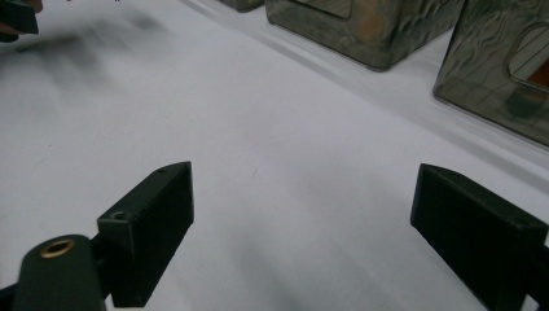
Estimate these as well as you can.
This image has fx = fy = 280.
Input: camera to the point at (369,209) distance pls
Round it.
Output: Approximately 0.14m
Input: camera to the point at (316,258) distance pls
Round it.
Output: Approximately 0.13m
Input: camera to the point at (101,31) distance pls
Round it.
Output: Approximately 0.34m
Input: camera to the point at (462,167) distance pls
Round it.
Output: Approximately 0.15m
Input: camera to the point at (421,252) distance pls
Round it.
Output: Approximately 0.13m
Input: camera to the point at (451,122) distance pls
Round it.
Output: Approximately 0.18m
